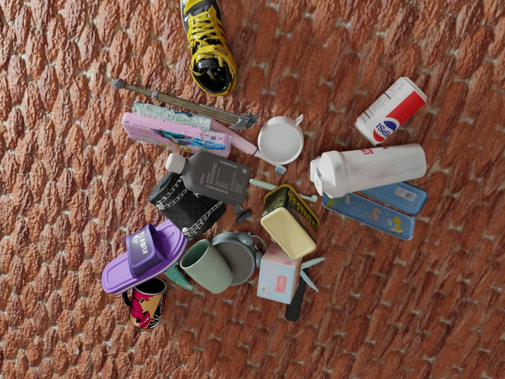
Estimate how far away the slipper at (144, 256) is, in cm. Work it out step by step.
Edge pixels: (101, 285), (187, 238)
Real span parallel to the image plane ≈ 22.5 cm
Span in pixels = √((187 - 101)² + (285 - 238)²) = 98 px
Focal length ≈ 480 px
Distance from the camera = focal length · real span / span in pixels = 480 · 22.5 / 98 = 110.2 cm
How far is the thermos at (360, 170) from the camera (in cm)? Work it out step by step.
Edge pixels: (310, 177), (425, 160)
Real span parallel to the image plane ≈ 23.6 cm
Span in pixels = √((425 - 310)² + (177 - 160)²) = 116 px
Distance from the camera = focal length · real span / span in pixels = 480 · 23.6 / 116 = 97.7 cm
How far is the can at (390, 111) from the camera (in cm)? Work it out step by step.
Edge pixels: (363, 136), (417, 86)
Real span parallel to the image plane ≈ 14.6 cm
Span in pixels = √((417 - 363)² + (136 - 86)²) = 74 px
Distance from the camera = focal length · real span / span in pixels = 480 · 14.6 / 74 = 94.7 cm
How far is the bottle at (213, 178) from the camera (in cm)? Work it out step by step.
Edge pixels: (167, 159), (247, 188)
Real span parallel to the image plane ≈ 17.8 cm
Span in pixels = √((247 - 167)² + (188 - 159)²) = 85 px
Distance from the camera = focal length · real span / span in pixels = 480 · 17.8 / 85 = 100.5 cm
